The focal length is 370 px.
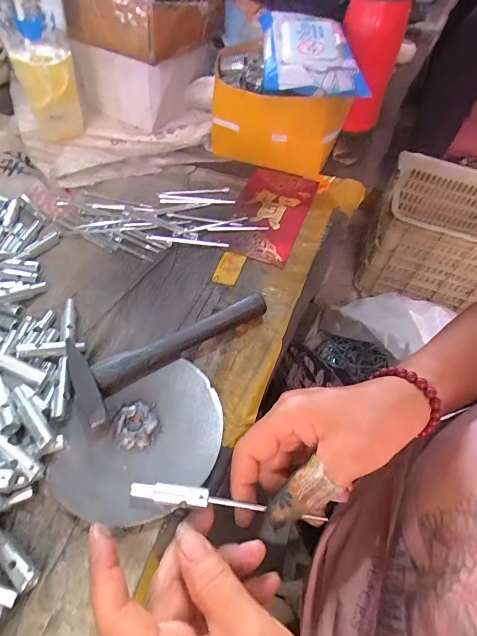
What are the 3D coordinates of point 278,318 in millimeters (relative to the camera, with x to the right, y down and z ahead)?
(38, 0, 350)

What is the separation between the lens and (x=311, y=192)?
0.472 m

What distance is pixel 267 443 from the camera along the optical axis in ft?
0.799

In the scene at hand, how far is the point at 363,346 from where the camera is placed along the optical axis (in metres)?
1.004

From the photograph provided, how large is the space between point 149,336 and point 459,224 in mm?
1454

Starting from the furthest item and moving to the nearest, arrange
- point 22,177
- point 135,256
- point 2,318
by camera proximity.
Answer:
point 22,177
point 135,256
point 2,318

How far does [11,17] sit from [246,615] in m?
0.565

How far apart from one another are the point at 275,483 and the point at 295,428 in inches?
1.87

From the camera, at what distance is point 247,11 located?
54.3 centimetres

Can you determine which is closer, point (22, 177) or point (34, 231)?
point (34, 231)

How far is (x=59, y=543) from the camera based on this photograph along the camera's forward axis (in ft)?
0.765

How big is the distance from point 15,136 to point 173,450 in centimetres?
47.4

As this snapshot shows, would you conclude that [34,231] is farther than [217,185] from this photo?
No

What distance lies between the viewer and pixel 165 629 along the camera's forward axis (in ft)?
0.618

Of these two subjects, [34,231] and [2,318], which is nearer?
[2,318]

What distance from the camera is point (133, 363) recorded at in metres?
0.288

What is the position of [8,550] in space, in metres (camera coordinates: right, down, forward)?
(-0.142, 0.143, 0.225)

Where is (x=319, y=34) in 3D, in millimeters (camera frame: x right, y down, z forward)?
(92, -320, 413)

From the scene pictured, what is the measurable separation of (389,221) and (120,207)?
2.787 feet

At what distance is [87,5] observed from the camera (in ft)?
1.342

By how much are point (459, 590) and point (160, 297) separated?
30.5cm

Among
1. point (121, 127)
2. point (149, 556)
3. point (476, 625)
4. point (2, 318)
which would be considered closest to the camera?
point (476, 625)

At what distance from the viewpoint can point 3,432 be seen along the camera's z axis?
243mm
